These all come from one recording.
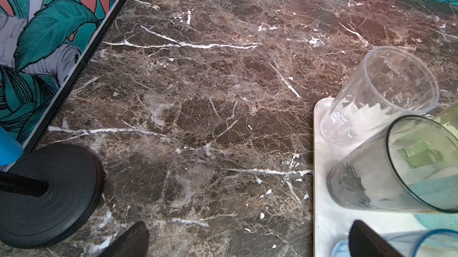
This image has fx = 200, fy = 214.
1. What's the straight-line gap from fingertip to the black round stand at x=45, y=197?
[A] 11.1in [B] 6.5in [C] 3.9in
A
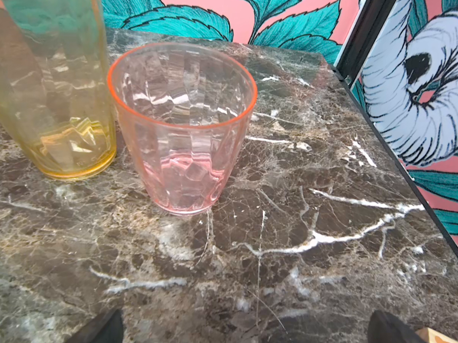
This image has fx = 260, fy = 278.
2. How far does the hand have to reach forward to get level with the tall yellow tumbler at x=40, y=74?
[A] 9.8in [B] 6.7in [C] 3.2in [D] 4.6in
C
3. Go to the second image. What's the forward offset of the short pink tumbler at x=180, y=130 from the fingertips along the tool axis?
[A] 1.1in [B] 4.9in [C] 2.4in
C
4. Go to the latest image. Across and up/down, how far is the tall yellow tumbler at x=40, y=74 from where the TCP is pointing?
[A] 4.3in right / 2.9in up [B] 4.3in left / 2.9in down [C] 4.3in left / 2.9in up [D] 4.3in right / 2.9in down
C
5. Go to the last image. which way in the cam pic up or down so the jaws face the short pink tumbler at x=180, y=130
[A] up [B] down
A
